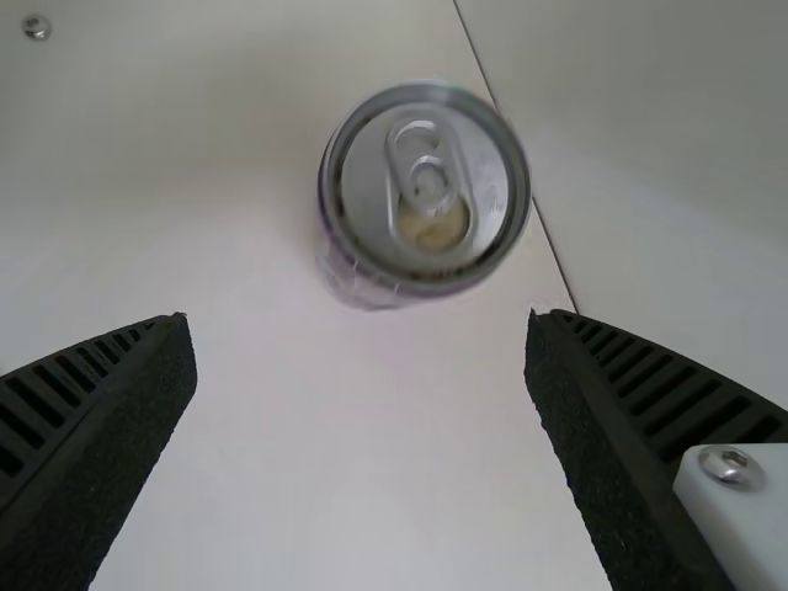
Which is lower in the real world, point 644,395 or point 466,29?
point 466,29
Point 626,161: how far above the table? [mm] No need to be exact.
25
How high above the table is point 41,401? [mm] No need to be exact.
168
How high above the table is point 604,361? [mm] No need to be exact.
171
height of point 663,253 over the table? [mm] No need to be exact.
22
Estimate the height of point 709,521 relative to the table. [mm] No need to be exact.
204
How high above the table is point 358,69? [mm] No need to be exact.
0
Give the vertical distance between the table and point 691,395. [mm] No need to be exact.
185
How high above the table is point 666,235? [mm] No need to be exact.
25
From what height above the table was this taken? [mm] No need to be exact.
256
